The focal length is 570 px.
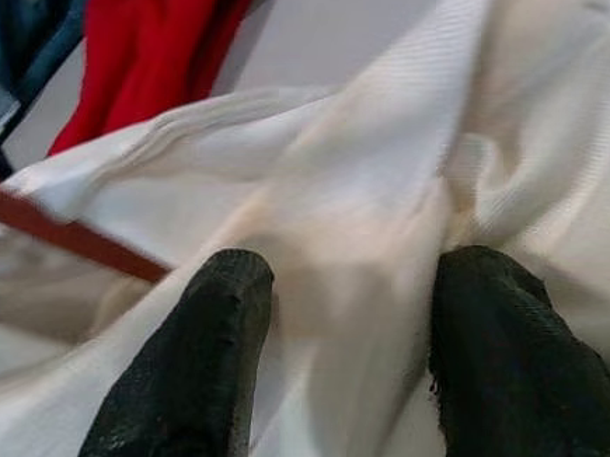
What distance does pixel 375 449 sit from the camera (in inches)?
3.55

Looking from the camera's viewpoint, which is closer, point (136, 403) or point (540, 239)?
point (136, 403)

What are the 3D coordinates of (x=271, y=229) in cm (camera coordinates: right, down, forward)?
(-0.7, 0.0, 11.7)

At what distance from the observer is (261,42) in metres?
0.297

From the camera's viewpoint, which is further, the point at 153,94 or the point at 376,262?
the point at 153,94

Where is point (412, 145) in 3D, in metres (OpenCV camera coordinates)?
(0.020, -0.016, 0.105)

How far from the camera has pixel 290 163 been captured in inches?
4.66

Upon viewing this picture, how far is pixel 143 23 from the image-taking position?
322 mm

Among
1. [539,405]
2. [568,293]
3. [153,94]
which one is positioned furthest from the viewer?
[153,94]

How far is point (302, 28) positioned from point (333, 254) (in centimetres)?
19.8

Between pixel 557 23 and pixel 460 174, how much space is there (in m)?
0.033

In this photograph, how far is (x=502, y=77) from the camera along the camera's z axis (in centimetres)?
10.1

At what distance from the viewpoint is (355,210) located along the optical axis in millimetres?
109

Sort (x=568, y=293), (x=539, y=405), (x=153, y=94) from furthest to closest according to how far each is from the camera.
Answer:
1. (x=153, y=94)
2. (x=568, y=293)
3. (x=539, y=405)

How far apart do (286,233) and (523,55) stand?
56mm

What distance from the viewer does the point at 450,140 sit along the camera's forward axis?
0.103m

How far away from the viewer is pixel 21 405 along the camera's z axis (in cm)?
10.4

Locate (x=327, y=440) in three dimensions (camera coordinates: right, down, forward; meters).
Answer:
(0.004, 0.034, 0.092)

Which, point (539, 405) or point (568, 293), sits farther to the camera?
point (568, 293)

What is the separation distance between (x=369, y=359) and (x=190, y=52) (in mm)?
236

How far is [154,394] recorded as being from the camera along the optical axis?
0.218 feet

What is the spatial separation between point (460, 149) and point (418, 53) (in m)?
0.020

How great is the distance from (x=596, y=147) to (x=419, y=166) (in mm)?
30
